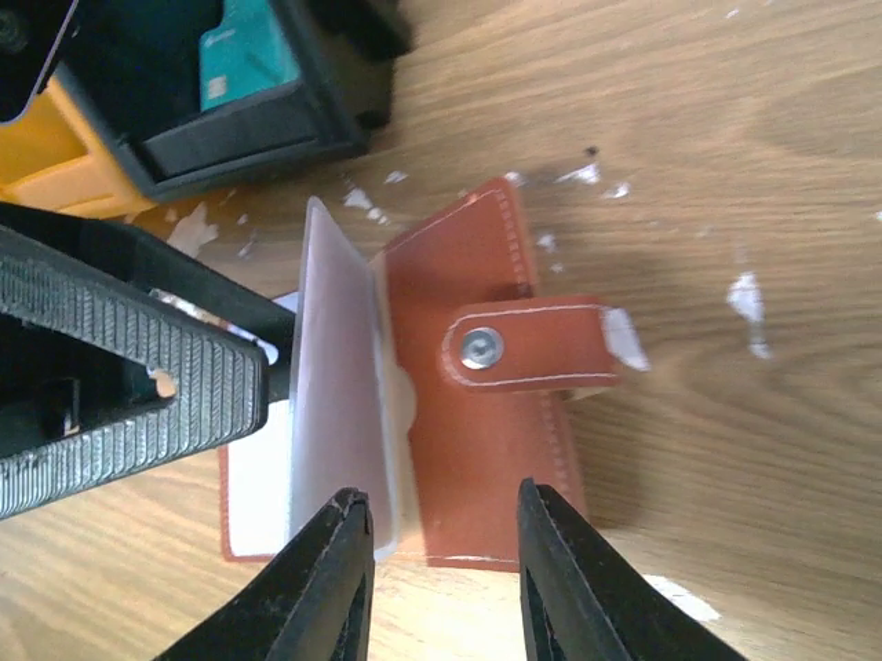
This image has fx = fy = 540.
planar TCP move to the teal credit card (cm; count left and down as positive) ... (8.7, -7.6)
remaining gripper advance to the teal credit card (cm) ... 19.2
